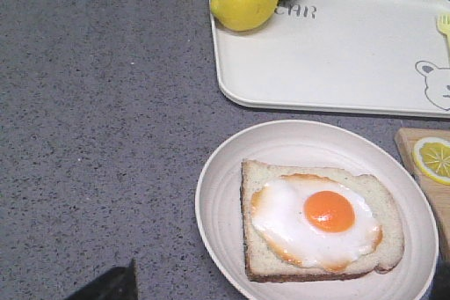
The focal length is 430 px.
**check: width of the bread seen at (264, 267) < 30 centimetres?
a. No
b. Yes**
b.

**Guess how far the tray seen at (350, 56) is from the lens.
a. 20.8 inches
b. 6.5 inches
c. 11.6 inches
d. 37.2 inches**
a.

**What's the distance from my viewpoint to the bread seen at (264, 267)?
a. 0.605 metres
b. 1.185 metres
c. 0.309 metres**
c.

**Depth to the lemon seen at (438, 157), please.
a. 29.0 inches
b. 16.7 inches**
b.

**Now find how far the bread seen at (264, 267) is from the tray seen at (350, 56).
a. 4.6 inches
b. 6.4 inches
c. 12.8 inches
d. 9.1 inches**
c.

